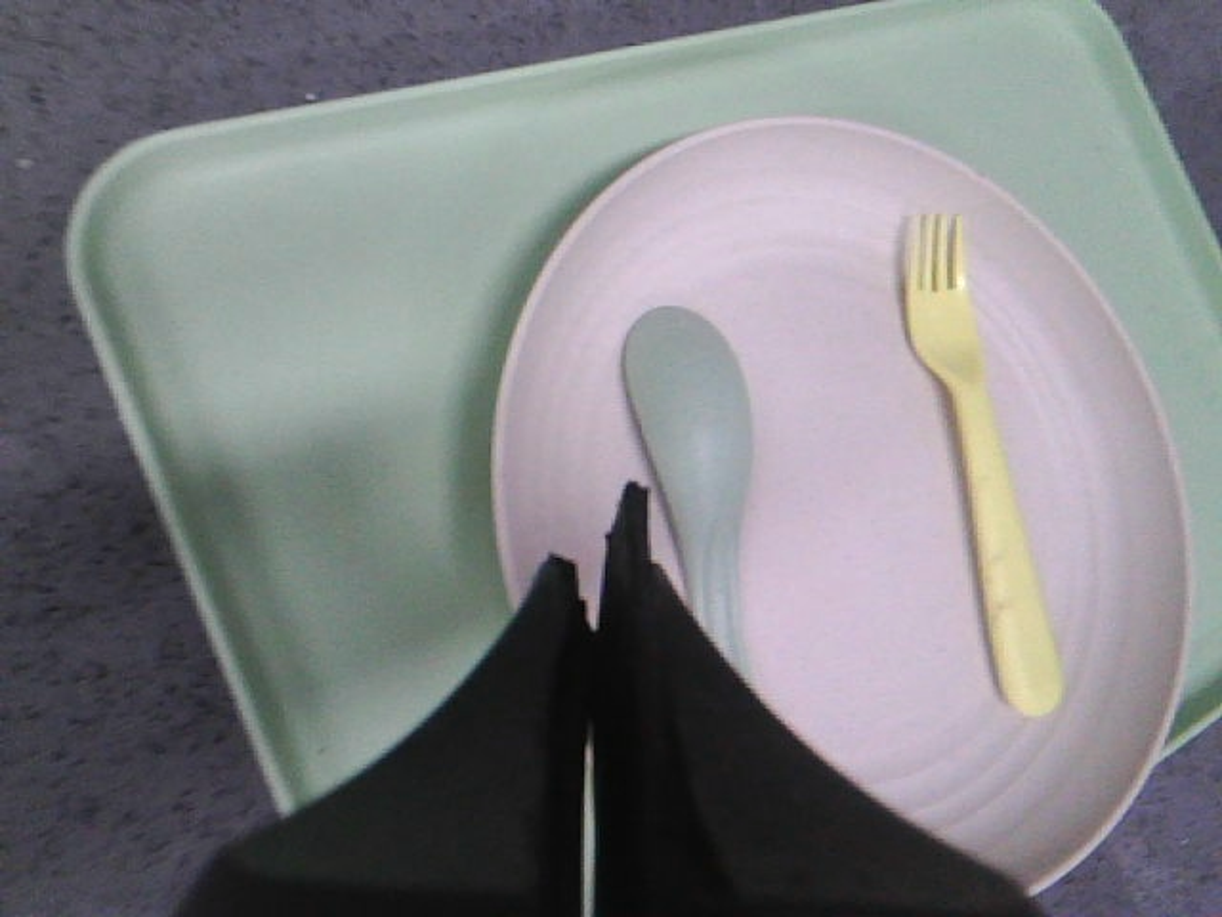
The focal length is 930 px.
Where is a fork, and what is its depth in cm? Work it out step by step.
Pixel: (944, 335)
Endpoints: (922, 215), (1031, 715)
Span in the image = √((1031 − 922)² + (715 − 215)²) = 512 px
Actual span ≈ 16.3 cm
Distance from the camera = focal length × actual span ÷ span in the image = 930 × 16.3 ÷ 512 = 29.6 cm
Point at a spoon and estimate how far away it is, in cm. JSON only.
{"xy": [684, 381], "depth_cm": 26.9}
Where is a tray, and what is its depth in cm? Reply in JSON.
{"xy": [302, 277], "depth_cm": 24.3}
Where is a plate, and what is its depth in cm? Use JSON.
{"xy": [760, 224], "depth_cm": 29.6}
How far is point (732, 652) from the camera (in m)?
0.261
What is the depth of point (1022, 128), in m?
0.353
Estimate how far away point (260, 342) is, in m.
0.236
